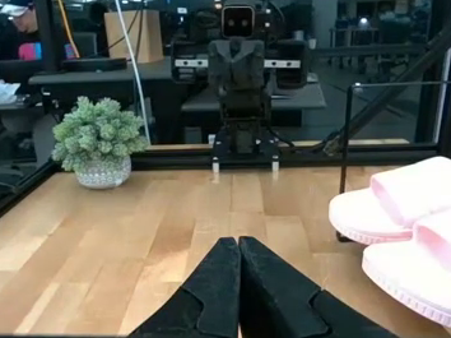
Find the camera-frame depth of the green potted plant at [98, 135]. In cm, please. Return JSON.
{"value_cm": 63.2}

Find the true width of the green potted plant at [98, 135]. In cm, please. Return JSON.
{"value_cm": 12.7}

